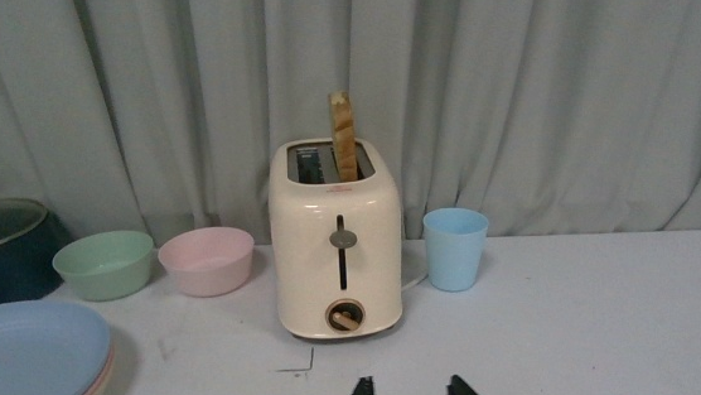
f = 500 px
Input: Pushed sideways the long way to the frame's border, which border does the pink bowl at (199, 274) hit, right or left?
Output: right
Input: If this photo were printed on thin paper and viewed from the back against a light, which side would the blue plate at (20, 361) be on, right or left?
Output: right
